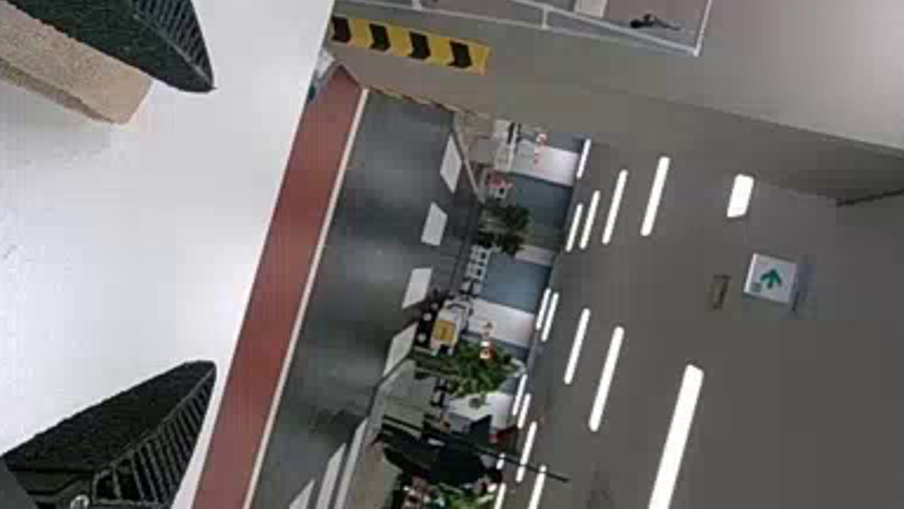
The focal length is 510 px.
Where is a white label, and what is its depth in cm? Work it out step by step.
Pixel: (770, 283)
Edges: (767, 297), (776, 260)
Size in the image = √((776 − 767)² + (297 − 260)²) = 38 px
Physical size ≈ 20.7 cm
Distance = focal length × physical size / size in the image = 510 × 20.7 / 38 = 277.8 cm
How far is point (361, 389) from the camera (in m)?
5.430
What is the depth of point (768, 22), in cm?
202.1
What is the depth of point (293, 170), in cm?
253.3
